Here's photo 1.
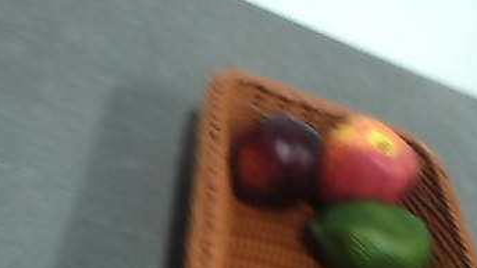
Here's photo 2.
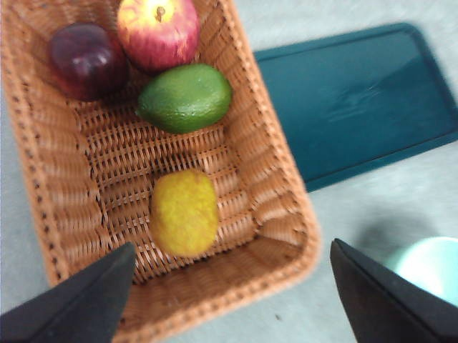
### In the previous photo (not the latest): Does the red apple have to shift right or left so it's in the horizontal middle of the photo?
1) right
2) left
2

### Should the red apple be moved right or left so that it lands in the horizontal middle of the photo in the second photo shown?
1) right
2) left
1

